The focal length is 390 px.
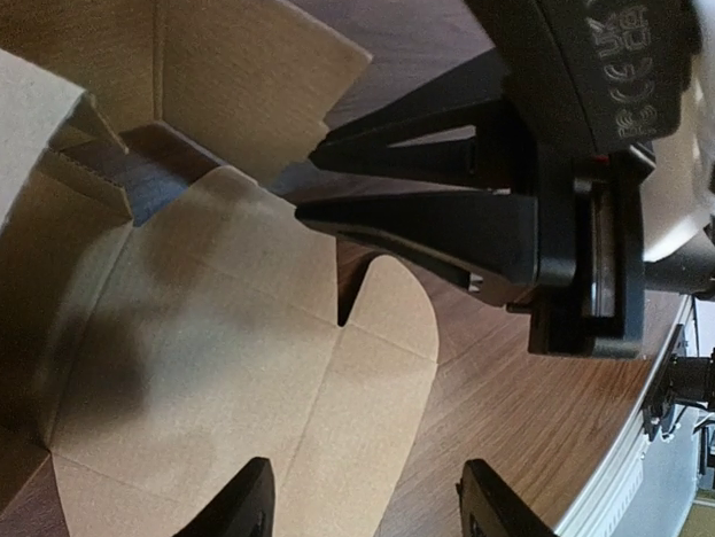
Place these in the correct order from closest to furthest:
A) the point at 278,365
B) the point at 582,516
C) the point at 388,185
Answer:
1. the point at 278,365
2. the point at 388,185
3. the point at 582,516

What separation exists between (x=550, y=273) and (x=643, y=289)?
0.085 ft

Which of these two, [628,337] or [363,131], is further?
[363,131]

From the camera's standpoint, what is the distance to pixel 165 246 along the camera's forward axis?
0.477 ft

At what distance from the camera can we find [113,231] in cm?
13.5

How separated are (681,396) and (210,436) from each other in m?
0.533

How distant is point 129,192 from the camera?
5.48 inches

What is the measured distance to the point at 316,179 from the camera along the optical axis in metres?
0.183

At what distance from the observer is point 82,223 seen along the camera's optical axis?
128 mm

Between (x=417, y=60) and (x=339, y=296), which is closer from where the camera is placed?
(x=339, y=296)

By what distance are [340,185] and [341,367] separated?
0.291ft

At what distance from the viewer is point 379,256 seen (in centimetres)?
19.3

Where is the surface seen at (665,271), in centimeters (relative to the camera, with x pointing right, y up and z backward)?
(8.2, 0.0, -8.0)

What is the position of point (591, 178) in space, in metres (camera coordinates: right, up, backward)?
(0.058, 0.023, -0.082)

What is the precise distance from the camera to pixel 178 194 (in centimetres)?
15.0

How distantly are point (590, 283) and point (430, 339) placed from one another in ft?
0.427

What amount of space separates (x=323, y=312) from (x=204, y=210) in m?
0.070

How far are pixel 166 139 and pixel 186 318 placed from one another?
77 mm

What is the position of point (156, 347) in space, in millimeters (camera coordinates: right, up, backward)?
(-81, -31, -139)

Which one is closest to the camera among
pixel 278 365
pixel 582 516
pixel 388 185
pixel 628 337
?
pixel 628 337

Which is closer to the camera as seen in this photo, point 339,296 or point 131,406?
point 131,406

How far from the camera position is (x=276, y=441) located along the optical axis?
15.8 centimetres

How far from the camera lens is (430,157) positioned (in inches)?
4.71
